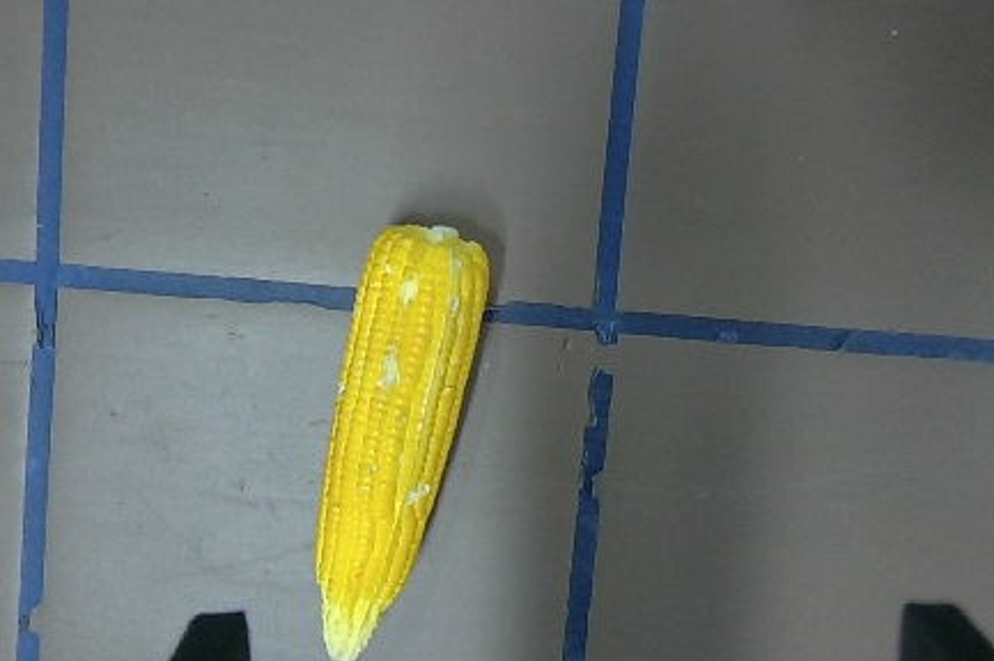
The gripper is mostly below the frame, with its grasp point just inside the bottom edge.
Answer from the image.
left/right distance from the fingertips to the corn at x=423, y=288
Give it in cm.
left 3.8 centimeters

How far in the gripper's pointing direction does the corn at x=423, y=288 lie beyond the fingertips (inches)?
9.9 inches

